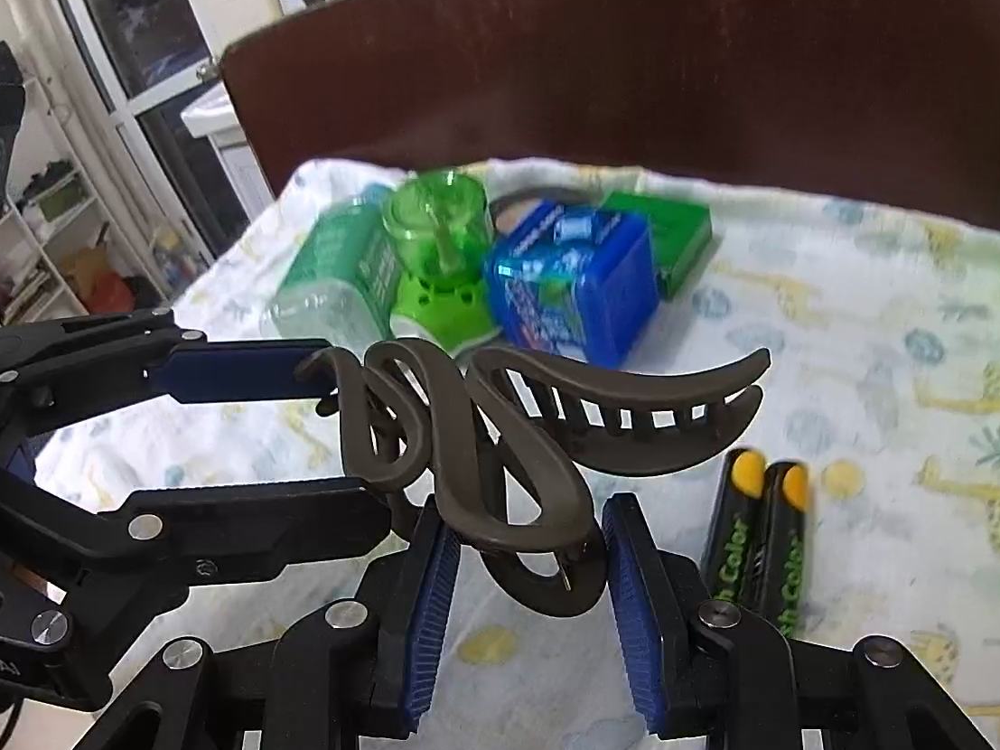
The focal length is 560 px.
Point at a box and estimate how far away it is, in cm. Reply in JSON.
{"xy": [572, 280], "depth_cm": 20.3}
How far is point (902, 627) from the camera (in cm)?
13.2
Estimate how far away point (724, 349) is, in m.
0.231
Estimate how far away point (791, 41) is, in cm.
21.1
